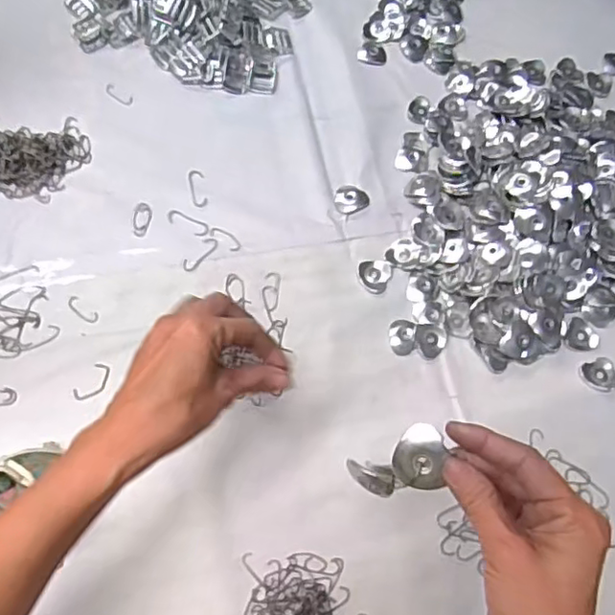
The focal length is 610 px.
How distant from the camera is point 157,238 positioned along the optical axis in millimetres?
629

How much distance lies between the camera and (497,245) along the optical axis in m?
0.622

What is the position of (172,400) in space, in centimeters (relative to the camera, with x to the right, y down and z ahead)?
(-7.4, 5.1, 33.6)

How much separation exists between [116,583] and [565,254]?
0.522m

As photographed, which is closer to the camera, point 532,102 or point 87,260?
point 87,260

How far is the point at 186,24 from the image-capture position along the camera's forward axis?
69.8cm

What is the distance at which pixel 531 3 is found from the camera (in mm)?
768

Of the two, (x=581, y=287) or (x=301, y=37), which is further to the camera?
(x=301, y=37)

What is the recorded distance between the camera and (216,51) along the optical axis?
0.703m

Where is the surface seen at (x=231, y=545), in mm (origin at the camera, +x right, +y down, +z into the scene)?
(-66, 207, 531)

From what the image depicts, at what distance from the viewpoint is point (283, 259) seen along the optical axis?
2.076 feet

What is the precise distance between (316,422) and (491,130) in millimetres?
380

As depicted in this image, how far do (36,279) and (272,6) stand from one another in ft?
1.396

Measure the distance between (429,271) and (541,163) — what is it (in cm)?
15.6

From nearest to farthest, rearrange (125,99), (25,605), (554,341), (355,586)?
1. (25,605)
2. (355,586)
3. (554,341)
4. (125,99)

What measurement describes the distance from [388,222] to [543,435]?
0.264 meters

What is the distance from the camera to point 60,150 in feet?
2.135

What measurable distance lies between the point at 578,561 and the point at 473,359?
33.2cm

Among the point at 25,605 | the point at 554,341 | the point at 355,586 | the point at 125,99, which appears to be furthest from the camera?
the point at 125,99

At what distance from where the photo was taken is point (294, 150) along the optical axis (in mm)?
675

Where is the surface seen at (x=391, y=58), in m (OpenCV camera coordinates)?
(0.100, -0.298, 0.731)

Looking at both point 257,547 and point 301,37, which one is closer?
point 257,547

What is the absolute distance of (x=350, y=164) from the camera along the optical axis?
67.1 centimetres
